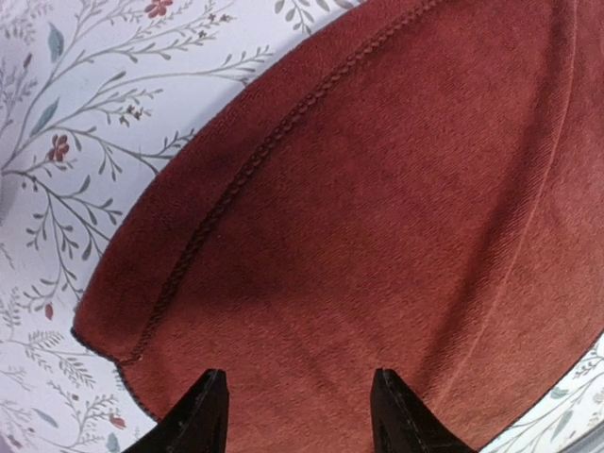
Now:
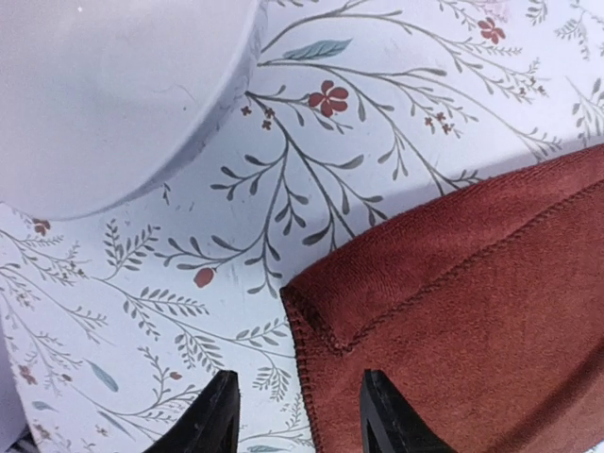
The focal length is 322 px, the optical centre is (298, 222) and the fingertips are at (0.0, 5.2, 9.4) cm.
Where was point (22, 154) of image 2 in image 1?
out of view
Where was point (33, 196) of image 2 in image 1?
out of view
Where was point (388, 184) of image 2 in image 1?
[112, 186]
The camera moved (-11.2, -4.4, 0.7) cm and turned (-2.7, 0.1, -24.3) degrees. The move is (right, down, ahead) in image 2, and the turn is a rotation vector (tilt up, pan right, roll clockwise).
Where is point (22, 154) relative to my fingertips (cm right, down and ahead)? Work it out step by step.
Same point in image 1: out of view, so can't triangulate
Depth ≈ 12.2 cm
Right of the camera ≈ -14.4 cm
Down from the camera ≈ -3.5 cm
From the fingertips = (right, down, depth) - fingertips = (-14.4, -3.5, 12.2) - (0.0, 5.2, 9.4) = (-14.4, -8.7, 2.8) cm
Would the fingertips close on that exact spot? no
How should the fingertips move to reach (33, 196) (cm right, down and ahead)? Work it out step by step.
Same point in image 1: out of view, so can't triangulate
Depth ≈ 13.0 cm
Right of the camera ≈ -14.0 cm
Down from the camera ≈ -1.3 cm
From the fingertips = (right, down, depth) - fingertips = (-14.0, -1.3, 13.0) - (0.0, 5.2, 9.4) = (-14.0, -6.5, 3.6) cm
Would the fingertips close on that exact spot? no
